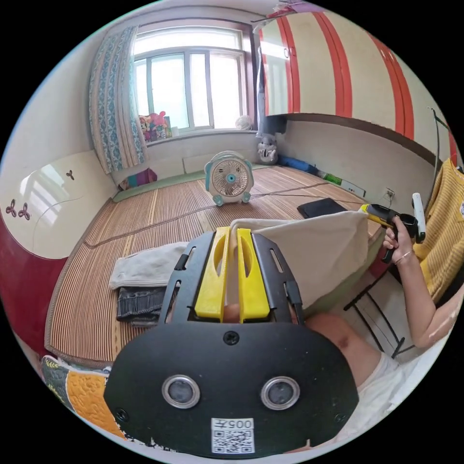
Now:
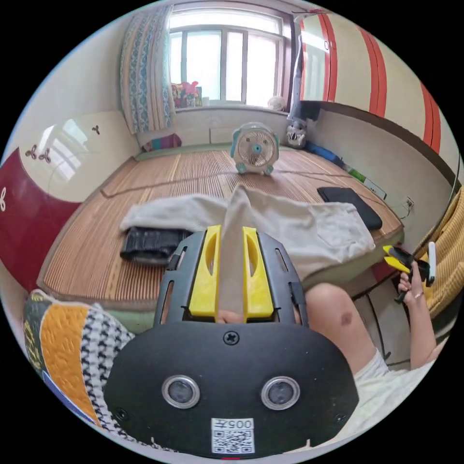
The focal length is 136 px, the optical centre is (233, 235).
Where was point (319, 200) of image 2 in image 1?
[300, 218]
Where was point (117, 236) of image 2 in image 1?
[108, 294]
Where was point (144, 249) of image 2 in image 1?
[138, 313]
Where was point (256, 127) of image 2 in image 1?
[227, 156]
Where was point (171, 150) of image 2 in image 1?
[147, 186]
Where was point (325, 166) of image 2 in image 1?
[300, 177]
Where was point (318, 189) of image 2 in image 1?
[298, 208]
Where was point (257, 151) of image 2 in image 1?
[231, 181]
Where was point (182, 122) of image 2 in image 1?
[155, 155]
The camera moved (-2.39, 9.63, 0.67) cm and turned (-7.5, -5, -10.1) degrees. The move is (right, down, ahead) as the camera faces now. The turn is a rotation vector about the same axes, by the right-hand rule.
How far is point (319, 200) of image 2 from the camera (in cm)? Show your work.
Match in image 1: (300, 218)
Lens distortion: too large to triangulate
Depth ≈ 68.2 cm
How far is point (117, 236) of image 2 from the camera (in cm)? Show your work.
Match in image 1: (108, 294)
Lens distortion: too large to triangulate
Depth ≈ 46.2 cm
